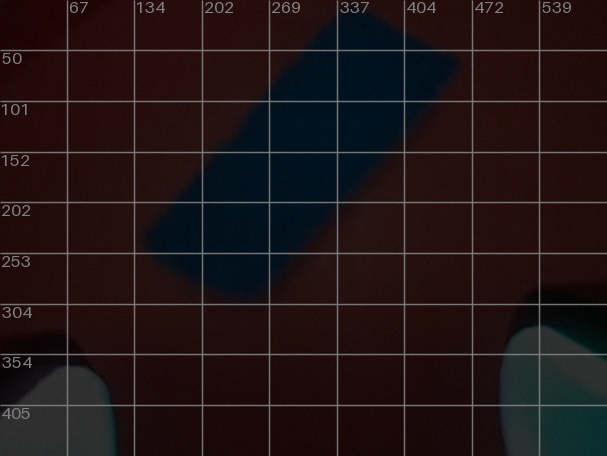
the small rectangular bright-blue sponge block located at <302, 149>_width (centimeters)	2.9
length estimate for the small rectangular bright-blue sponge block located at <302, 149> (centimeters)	7.2
